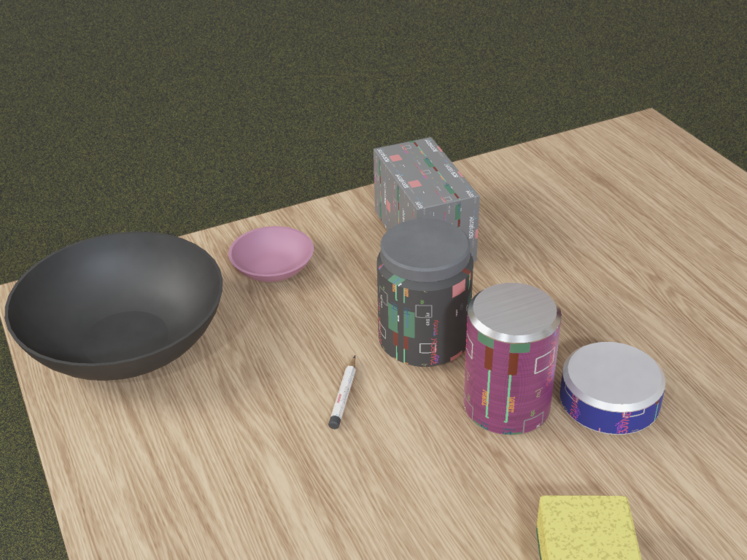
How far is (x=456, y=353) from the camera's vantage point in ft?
2.98

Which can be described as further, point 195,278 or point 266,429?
point 195,278

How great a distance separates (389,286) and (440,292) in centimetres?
4.5

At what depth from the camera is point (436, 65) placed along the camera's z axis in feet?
9.55

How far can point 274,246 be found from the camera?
105.2 cm

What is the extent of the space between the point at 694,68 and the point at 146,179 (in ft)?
5.10

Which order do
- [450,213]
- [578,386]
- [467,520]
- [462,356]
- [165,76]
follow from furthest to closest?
[165,76] > [450,213] > [462,356] > [578,386] > [467,520]

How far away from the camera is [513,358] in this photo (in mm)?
787

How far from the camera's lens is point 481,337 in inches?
31.14

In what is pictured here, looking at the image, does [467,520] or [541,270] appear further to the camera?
[541,270]

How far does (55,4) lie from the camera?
3331 mm

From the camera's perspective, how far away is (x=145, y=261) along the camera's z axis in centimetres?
99.4

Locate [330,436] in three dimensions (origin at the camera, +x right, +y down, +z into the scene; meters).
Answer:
(-0.036, 0.131, 0.848)

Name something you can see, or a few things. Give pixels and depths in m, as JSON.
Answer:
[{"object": "can", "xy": [511, 358], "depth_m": 0.787}, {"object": "pencil", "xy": [342, 395], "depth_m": 0.874}]

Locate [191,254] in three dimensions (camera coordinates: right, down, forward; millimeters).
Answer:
(-175, -25, 974)

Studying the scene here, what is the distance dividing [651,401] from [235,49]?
2.42 meters

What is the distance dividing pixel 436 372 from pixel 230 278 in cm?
24.7

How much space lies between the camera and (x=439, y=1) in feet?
10.76
